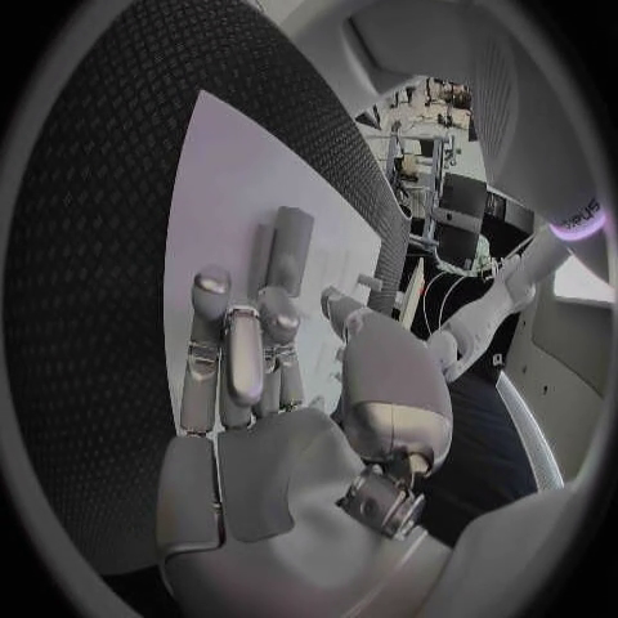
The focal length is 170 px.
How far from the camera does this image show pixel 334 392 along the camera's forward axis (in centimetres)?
38.1

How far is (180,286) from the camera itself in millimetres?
102

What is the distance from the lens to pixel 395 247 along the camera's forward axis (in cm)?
47.7

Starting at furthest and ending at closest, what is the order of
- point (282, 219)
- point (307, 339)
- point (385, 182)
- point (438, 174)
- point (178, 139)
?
point (438, 174), point (385, 182), point (307, 339), point (282, 219), point (178, 139)

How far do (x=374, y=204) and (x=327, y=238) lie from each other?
0.536 ft

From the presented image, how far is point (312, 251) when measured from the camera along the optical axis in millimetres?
190

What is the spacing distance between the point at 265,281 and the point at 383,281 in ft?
1.26

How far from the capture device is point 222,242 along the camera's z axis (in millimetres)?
116

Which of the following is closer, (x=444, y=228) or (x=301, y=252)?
(x=301, y=252)

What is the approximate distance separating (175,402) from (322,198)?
0.716 feet

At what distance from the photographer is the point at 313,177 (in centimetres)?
16.3

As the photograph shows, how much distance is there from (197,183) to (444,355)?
0.51m

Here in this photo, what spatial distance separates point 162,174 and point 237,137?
5.7 cm

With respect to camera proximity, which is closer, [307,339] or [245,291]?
[245,291]

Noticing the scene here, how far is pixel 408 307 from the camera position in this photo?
122.1 centimetres

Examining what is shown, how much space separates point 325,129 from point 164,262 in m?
0.19

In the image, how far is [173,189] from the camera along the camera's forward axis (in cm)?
8.2

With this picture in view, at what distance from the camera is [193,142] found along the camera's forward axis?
0.260ft

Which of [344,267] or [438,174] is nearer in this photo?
[344,267]

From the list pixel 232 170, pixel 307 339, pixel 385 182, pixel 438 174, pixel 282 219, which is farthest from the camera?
pixel 438 174

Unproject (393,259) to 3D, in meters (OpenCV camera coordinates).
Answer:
(0.271, -0.119, 0.482)

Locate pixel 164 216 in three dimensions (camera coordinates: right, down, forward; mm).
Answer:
(-91, -47, 85)

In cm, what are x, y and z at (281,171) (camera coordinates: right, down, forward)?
(-2.0, -9.6, 13.4)
